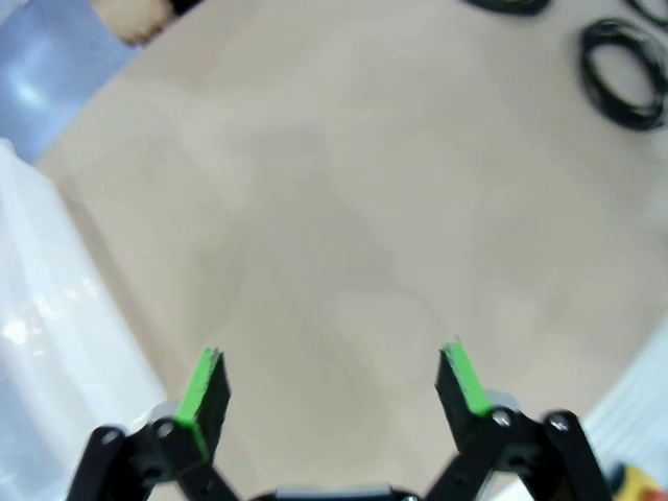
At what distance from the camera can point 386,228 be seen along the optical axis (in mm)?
309

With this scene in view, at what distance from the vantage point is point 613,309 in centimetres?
28.5

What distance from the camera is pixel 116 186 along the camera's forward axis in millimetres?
335

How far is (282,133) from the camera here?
0.33 m

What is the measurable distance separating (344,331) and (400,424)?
0.09m

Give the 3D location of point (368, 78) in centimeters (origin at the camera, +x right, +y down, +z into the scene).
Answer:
(3.3, -16.4, 32.3)

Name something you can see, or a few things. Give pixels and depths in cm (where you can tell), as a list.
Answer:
- white box [42,314]: 20.2 cm
- cable [626,88]

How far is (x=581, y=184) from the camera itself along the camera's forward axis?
29.8 cm

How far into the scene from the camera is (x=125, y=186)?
0.33 m

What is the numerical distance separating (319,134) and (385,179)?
0.07 meters

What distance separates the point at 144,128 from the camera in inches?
13.36

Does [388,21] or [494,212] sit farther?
[388,21]

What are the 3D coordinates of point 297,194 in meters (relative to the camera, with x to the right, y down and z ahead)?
(-0.030, -0.053, 0.318)

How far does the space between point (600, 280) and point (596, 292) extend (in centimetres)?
1.3

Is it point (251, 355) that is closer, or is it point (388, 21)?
point (251, 355)

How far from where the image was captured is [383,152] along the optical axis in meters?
0.32

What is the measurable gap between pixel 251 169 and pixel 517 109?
0.833 ft
